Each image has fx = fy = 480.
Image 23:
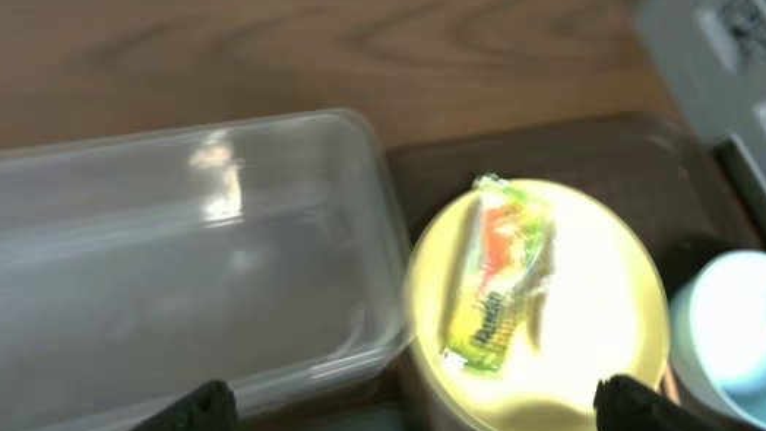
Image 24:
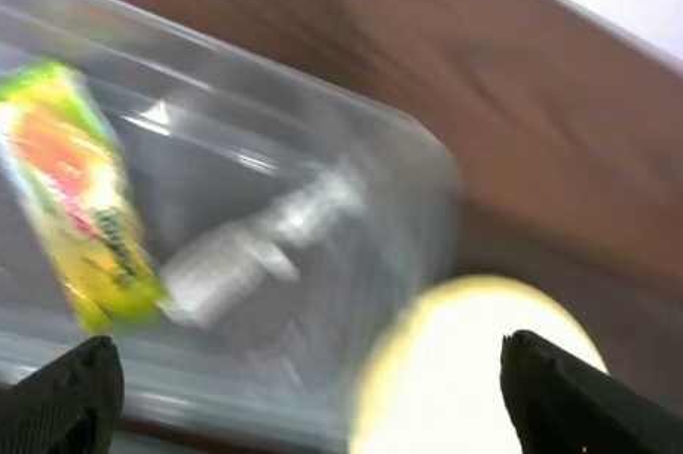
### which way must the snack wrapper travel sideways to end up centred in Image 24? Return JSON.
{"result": "right"}

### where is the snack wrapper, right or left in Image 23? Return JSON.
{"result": "right"}

